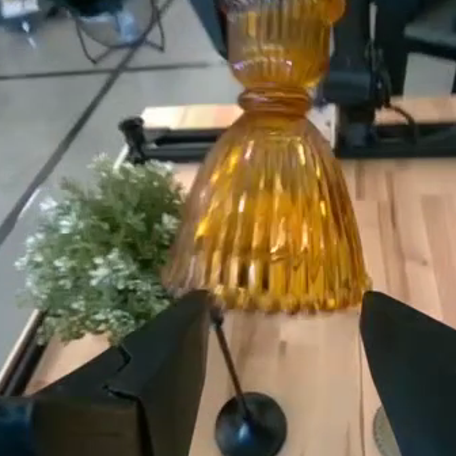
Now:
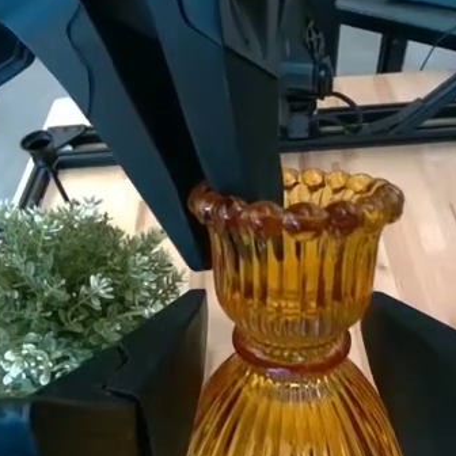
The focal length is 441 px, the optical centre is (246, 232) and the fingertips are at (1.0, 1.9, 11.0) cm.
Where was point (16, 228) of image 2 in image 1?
[110, 175]
